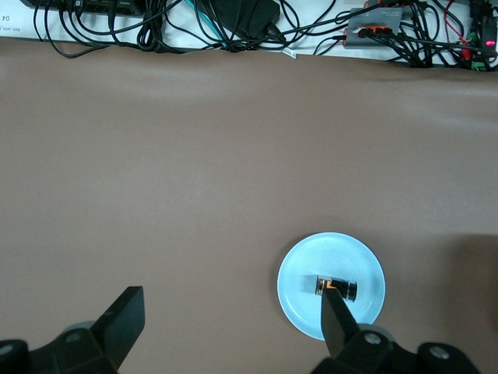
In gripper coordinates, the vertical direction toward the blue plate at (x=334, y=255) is down.
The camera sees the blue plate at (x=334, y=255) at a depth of 54.2 cm.
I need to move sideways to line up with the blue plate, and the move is 16.0 cm right.
